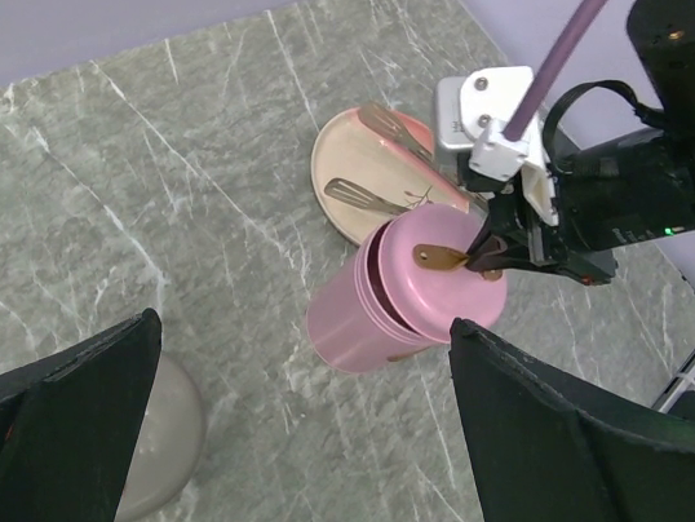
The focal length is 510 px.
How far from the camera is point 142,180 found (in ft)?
1.692

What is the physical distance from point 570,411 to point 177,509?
1.397 ft

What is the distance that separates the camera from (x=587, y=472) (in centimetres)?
7.3

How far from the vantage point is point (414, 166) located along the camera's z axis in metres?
0.644

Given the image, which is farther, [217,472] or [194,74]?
[194,74]

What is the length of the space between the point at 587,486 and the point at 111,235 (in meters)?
0.492

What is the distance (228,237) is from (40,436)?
17.76 inches

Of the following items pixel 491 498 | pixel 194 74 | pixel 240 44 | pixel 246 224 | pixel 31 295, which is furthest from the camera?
pixel 240 44

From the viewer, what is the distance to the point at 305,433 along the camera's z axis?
48.1 cm

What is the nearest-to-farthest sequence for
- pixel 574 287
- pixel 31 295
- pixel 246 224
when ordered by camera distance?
pixel 31 295 < pixel 246 224 < pixel 574 287

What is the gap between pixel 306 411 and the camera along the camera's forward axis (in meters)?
0.489

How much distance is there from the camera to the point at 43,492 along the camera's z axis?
8.6 centimetres

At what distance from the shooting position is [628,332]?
682 millimetres

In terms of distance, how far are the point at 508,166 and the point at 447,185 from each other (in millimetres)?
449

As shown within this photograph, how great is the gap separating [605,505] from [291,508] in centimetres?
43.7

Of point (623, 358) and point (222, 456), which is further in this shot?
point (623, 358)

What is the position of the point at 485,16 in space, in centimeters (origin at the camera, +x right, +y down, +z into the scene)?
(22.4, -39.9, 83.5)

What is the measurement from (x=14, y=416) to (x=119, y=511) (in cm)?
23.2

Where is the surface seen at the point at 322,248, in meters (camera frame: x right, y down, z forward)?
(-0.029, -0.014, 0.563)

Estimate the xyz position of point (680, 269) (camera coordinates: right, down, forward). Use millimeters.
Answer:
(516, 13, 804)

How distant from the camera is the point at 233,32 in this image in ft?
2.071

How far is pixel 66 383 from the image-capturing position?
0.094 metres

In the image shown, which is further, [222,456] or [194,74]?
[194,74]
